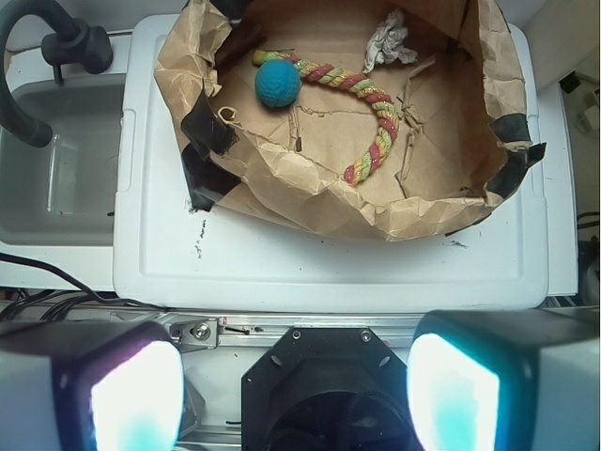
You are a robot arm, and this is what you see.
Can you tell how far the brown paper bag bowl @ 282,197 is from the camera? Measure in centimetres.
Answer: 20.1
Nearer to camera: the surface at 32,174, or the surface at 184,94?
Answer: surface at 184,94
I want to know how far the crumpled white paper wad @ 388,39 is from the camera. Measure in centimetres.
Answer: 27.4
